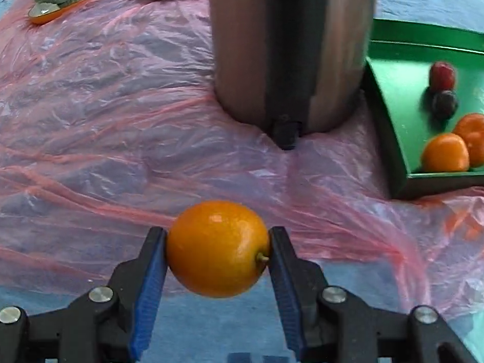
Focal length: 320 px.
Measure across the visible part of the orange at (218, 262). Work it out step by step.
True span ≈ 3.6 cm
Endpoints: (218, 200), (218, 298)
Apparent span = 298 − 200 = 98 px
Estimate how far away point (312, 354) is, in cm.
6.4
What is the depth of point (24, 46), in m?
0.42
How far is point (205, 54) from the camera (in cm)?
33.6
